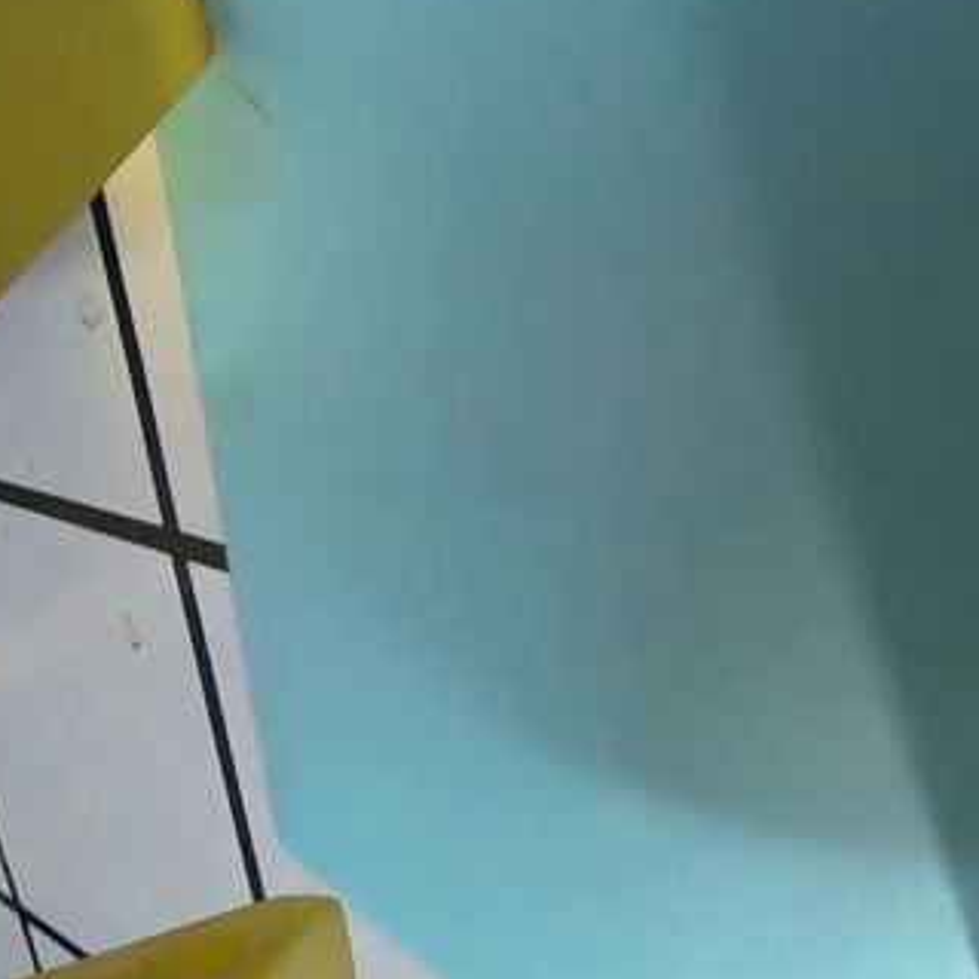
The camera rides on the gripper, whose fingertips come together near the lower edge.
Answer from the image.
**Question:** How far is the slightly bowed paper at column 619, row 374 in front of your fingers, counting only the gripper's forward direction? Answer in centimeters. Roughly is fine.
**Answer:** About 3 cm.

